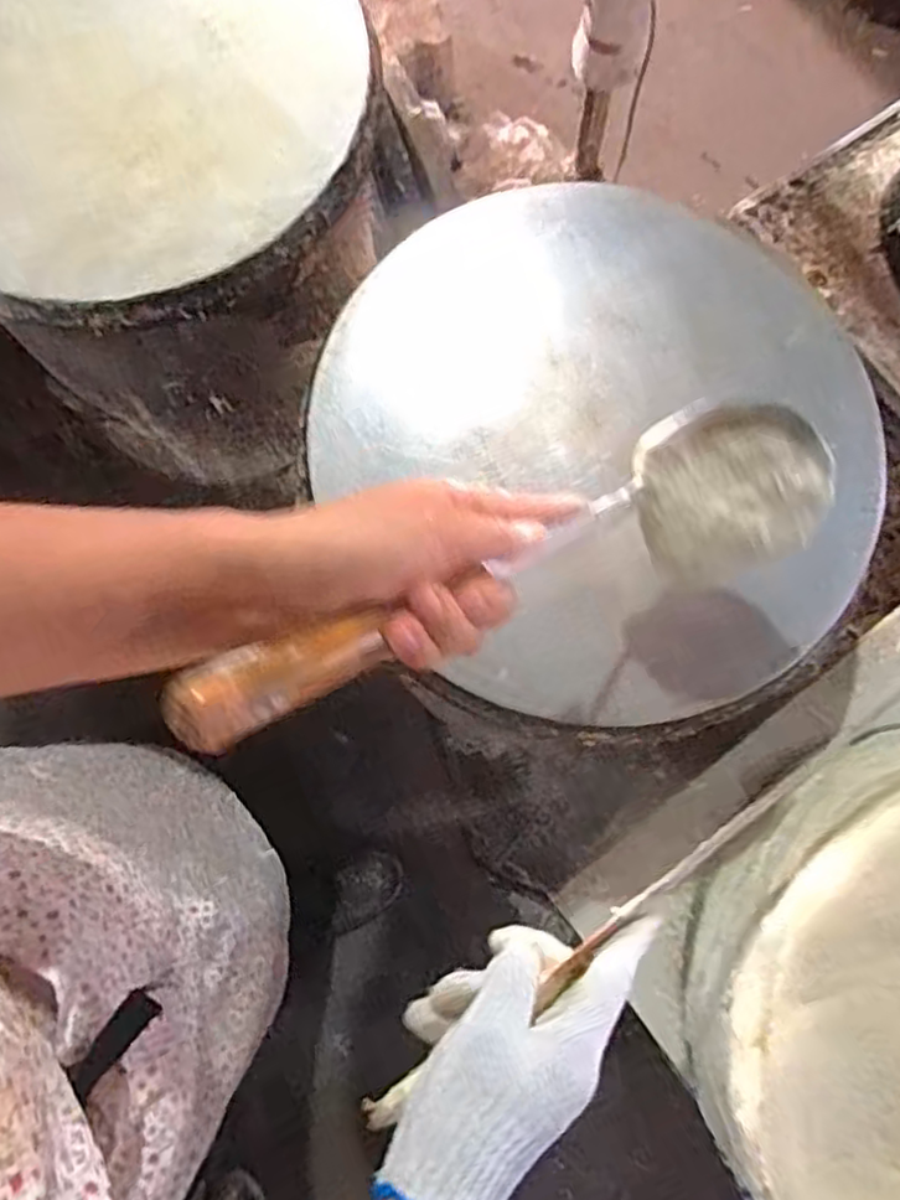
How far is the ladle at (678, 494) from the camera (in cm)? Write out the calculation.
Edges: (167, 723), (824, 442)
Physical span ≈ 34.0 cm
Span in pixels = sqrt((824 - 167)^2 + (723 - 442)^2) = 715 px
Focal length ≈ 800 px
Distance = focal length * physical span / span in pixels = 800 * 34.0 / 715 = 38.0 cm
